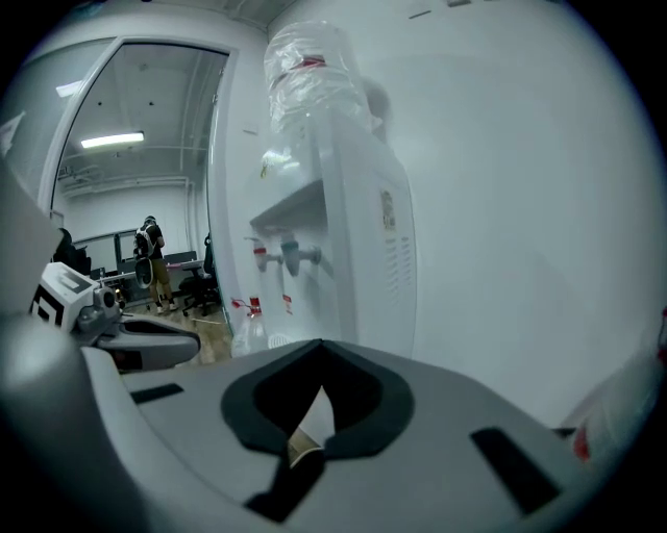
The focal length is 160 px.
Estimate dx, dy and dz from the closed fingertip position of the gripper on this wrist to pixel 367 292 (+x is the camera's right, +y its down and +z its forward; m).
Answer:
(0.054, -0.020, 0.086)

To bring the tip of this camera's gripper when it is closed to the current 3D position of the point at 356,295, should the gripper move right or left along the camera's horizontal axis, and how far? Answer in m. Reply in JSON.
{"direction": "right", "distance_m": 0.038}

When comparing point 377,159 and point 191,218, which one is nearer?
point 377,159

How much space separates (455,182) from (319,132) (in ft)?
0.957

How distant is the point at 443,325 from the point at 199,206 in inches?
177.54

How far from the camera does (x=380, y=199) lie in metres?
0.217

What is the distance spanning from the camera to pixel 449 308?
0.990ft

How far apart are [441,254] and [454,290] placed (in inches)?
3.40

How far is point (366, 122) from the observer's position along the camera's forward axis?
0.258 meters

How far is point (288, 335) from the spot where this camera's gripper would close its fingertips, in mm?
270

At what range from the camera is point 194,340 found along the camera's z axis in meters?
0.127

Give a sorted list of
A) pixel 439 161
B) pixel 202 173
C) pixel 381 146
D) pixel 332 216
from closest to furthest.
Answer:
pixel 332 216 → pixel 381 146 → pixel 439 161 → pixel 202 173

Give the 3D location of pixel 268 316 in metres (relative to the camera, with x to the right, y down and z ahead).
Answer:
(-0.154, 0.129, 0.373)

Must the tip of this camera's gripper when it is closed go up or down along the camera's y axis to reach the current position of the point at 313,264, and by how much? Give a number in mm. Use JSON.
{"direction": "up", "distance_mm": 55}

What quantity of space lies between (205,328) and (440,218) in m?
1.953

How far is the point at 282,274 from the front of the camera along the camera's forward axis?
304 mm

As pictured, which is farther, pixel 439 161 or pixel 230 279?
pixel 230 279

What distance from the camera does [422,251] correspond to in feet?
1.079

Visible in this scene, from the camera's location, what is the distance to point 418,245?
1.090ft

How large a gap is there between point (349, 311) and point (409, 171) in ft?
1.129

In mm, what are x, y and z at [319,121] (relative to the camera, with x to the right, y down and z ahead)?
(-11, -165, 142)

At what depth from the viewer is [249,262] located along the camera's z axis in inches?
29.01

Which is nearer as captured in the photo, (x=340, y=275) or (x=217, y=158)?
(x=340, y=275)

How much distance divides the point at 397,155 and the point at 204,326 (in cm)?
202.1

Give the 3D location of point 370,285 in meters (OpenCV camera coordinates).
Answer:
(0.053, 0.025, 0.199)

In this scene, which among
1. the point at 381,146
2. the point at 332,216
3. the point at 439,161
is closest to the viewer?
the point at 332,216

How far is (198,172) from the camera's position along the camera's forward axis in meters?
2.881
